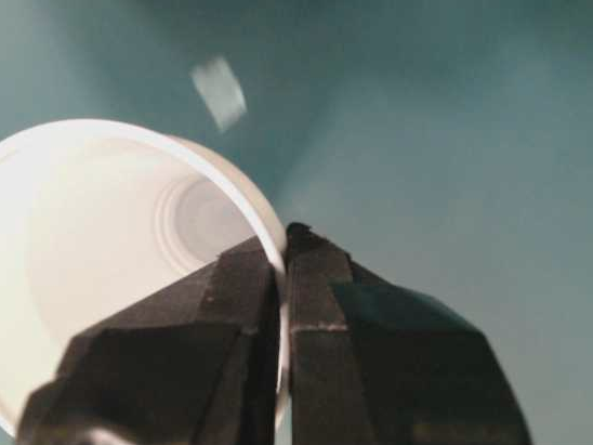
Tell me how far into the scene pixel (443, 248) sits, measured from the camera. The distance from the camera to pixel (443, 248) is 21.7cm.
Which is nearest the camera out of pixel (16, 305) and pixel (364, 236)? For pixel (16, 305) versus pixel (364, 236), closer to the camera is pixel (16, 305).
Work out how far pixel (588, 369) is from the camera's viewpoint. The z-distance from the camera to pixel (588, 369) is 22.3cm.
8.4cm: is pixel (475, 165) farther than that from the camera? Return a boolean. true
